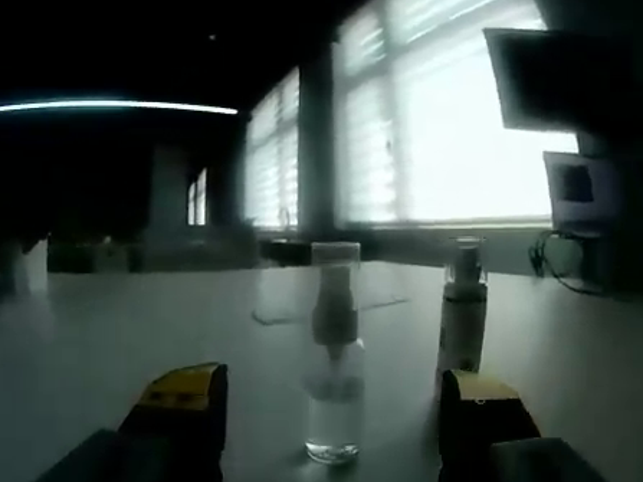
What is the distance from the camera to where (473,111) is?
1.303 meters

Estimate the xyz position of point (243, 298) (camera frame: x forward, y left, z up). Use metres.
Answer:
(0.590, 0.154, -0.114)

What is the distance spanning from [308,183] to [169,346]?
8.272ft

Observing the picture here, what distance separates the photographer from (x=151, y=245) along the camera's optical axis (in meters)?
0.988

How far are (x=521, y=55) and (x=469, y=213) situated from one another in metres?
0.834

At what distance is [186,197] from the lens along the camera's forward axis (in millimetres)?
4228

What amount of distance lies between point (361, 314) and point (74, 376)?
404 mm

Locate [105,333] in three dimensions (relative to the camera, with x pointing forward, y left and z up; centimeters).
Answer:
(31.4, 28.0, -12.0)

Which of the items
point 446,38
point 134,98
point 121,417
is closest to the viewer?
point 121,417

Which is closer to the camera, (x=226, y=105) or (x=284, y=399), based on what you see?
(x=284, y=399)

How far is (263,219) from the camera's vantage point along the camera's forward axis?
11.599ft

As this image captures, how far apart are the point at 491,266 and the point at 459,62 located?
1077mm

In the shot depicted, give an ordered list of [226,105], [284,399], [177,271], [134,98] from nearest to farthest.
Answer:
[284,399] → [177,271] → [134,98] → [226,105]

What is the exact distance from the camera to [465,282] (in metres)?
0.183

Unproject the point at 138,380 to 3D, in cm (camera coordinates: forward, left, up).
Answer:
(21.3, 15.8, -12.1)

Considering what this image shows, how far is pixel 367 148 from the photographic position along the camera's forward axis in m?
2.046

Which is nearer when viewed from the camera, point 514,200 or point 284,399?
point 284,399

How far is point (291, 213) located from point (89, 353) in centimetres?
278.0

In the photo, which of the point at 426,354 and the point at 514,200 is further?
the point at 514,200

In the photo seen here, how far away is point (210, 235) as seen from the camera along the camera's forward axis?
43.02 inches

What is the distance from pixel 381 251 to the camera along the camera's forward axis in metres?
1.946

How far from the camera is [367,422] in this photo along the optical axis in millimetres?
179

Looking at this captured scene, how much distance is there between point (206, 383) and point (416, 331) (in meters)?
0.331
